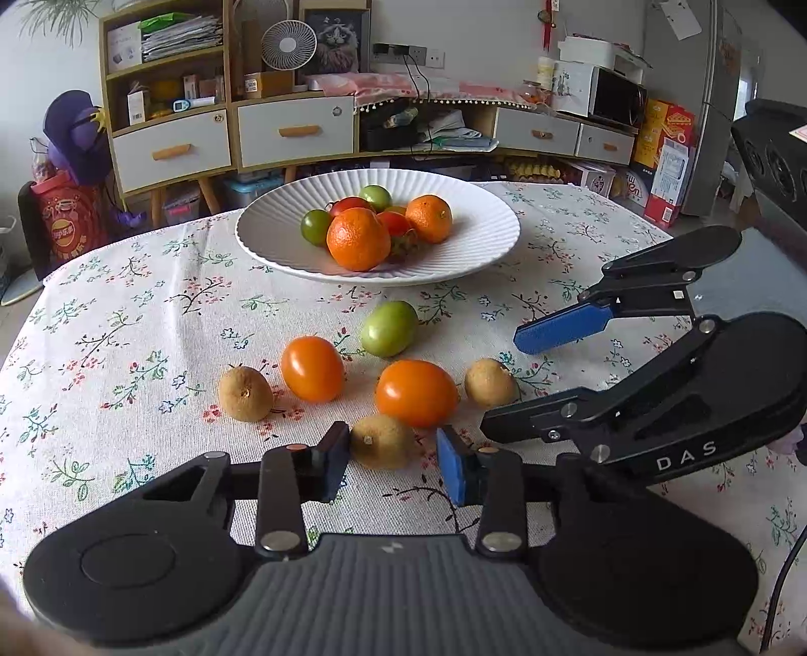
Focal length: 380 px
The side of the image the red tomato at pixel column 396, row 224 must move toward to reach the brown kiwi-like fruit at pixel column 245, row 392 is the left.
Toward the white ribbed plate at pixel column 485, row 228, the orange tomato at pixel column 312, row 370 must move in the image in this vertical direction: up.
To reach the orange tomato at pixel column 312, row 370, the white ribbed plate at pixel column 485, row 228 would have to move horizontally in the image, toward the left.
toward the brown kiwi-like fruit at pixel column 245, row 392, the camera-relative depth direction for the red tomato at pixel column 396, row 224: closer
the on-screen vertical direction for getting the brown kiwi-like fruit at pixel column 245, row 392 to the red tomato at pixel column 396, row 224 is up
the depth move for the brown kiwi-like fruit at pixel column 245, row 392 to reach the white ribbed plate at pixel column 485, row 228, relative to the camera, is farther
